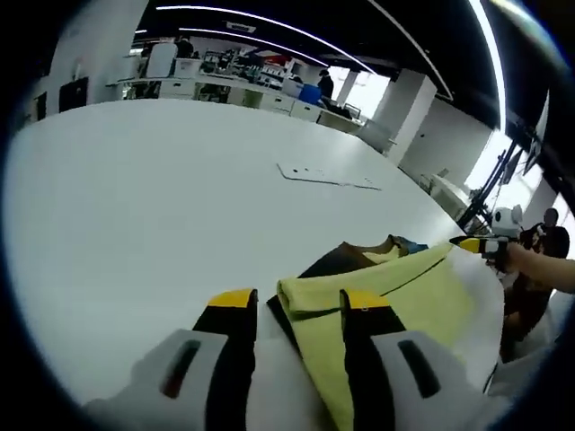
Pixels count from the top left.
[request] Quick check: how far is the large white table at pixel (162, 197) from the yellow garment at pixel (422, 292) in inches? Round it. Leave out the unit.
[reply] 15
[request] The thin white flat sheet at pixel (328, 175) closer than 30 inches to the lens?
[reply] Yes.
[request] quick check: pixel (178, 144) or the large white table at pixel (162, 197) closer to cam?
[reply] large white table at pixel (162, 197)
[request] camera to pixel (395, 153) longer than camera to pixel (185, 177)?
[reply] Yes.
